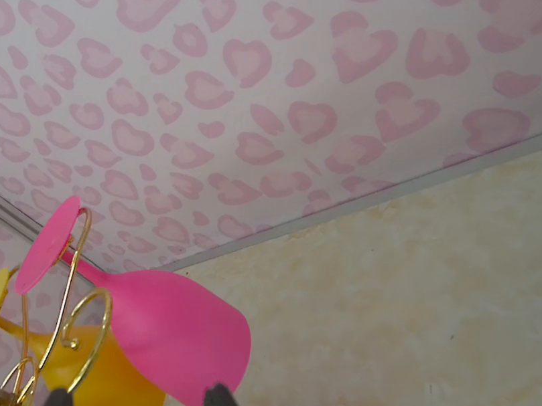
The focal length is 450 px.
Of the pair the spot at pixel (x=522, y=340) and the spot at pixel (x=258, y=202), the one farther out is the spot at pixel (x=258, y=202).
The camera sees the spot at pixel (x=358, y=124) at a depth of 59.1 cm.
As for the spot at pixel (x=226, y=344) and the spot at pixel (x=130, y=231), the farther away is the spot at pixel (x=130, y=231).
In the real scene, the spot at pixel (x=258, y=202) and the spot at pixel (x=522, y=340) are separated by 35.9 cm, point to point.
